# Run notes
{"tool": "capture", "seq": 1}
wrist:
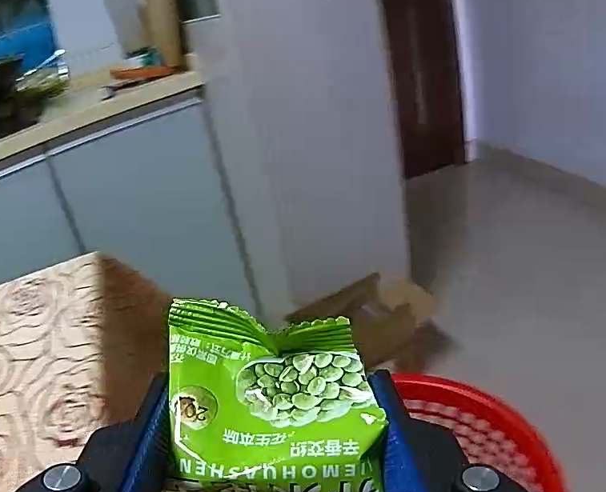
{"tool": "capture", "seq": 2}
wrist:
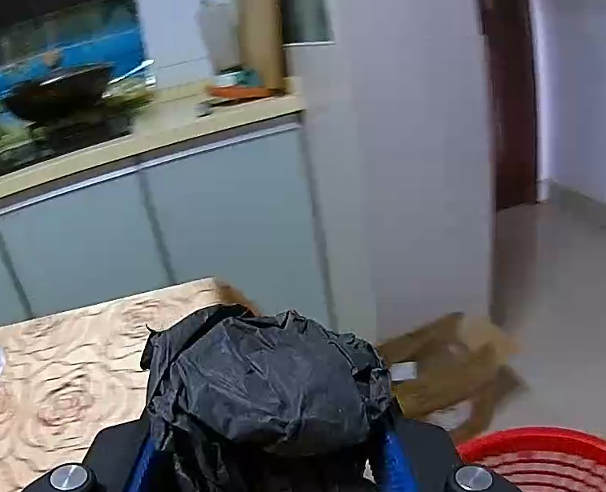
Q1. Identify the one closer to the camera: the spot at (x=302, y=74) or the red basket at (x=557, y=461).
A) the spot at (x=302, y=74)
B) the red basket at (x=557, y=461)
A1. B

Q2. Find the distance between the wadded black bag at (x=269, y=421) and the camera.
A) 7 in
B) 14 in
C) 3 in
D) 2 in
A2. C

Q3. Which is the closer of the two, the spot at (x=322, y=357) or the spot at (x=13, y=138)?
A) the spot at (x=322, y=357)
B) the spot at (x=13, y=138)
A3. A

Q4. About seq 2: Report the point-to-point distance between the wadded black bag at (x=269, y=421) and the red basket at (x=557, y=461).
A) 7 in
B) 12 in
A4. B

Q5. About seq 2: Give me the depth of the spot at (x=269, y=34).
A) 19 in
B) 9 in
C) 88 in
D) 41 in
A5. D

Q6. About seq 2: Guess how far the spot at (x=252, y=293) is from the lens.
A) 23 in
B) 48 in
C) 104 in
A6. B

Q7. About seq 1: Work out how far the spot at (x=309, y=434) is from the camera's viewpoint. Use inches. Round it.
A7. 4 in.

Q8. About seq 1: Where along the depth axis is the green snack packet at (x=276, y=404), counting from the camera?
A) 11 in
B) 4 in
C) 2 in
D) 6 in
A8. B

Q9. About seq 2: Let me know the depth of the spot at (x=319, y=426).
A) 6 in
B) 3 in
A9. B

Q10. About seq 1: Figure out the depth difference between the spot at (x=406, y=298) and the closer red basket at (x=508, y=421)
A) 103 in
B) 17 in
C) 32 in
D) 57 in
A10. C

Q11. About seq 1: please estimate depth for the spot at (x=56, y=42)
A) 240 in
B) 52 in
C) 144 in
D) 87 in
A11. B

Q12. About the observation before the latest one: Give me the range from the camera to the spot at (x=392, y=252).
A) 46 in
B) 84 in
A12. A

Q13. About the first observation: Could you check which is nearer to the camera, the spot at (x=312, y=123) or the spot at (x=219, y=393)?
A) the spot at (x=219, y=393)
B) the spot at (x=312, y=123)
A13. A

